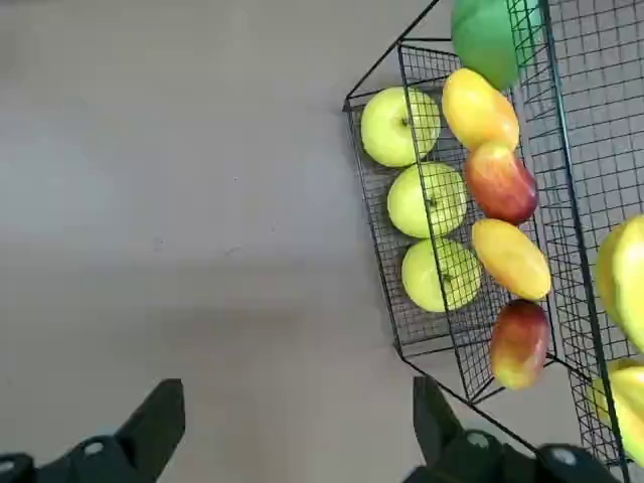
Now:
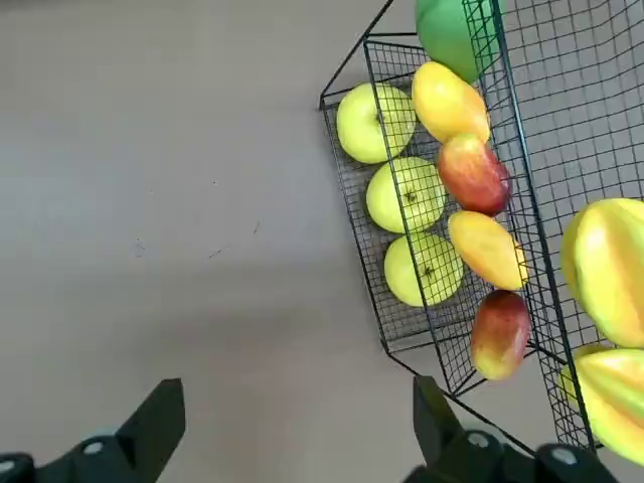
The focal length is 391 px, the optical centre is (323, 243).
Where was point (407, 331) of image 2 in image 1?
[421, 336]
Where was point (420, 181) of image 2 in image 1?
[442, 188]
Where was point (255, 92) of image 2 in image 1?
[280, 91]
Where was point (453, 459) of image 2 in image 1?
on the gripper
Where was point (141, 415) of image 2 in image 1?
on the gripper
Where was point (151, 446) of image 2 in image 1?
on the gripper
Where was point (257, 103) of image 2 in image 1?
[281, 102]
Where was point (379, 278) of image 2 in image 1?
[396, 281]
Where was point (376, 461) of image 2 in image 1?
[385, 465]
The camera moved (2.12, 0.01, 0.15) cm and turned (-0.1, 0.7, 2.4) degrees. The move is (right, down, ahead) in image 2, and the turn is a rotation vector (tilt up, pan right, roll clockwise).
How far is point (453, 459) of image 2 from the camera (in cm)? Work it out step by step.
Same point in image 1: it moves with the camera, so can't triangulate
Depth by eye ≈ 8.9 cm
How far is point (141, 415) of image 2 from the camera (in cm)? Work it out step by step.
Same point in image 1: it moves with the camera, so can't triangulate
Depth by eye ≈ 11.2 cm
